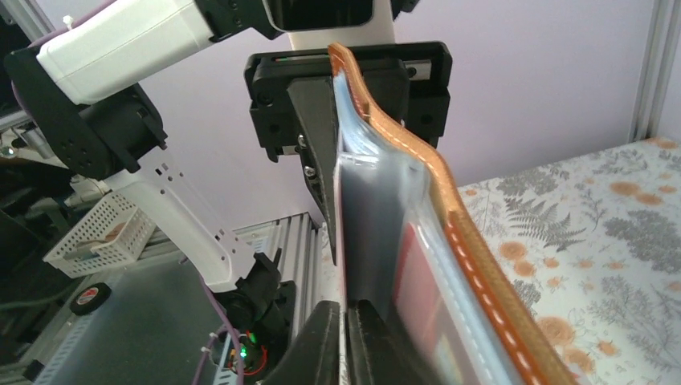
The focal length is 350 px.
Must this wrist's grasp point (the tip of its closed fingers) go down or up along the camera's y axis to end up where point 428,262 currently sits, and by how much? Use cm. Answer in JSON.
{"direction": "up", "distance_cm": 2.1}

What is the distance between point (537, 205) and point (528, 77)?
24.2 centimetres

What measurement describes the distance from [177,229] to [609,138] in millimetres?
831

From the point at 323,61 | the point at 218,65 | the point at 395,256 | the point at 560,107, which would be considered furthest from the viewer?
the point at 560,107

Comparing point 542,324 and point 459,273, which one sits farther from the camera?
point 542,324

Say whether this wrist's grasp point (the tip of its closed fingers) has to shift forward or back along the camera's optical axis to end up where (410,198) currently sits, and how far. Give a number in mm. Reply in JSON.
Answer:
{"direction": "back", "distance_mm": 18}

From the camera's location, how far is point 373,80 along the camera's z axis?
148mm

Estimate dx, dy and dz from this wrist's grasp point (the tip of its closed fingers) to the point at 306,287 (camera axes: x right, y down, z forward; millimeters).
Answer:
(-66, 133, 530)

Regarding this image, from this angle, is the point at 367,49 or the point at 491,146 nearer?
the point at 367,49

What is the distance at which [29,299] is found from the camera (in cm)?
155.5

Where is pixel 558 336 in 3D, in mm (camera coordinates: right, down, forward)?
(271, 177, 427)

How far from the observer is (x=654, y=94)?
648 millimetres

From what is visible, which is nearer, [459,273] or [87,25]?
[459,273]

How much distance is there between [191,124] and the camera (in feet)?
2.248

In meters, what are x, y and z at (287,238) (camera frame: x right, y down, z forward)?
(-0.118, 0.094, 0.753)

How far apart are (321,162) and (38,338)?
91.4 centimetres

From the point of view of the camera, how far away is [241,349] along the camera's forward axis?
20.02 inches

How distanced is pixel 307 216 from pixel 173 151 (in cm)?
31.8

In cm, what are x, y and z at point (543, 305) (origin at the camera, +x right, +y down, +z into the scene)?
(27.4, 14.9, 46.6)

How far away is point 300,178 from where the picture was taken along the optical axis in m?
0.760

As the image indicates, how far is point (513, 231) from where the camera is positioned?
1.918 feet

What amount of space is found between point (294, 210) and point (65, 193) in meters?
1.031

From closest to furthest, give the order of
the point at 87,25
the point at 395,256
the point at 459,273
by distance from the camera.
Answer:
the point at 459,273 < the point at 395,256 < the point at 87,25

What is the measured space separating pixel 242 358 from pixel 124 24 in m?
0.443

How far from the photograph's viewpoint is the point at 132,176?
1.183ft

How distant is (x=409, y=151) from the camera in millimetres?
78

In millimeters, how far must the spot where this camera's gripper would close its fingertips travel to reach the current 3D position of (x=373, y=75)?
102
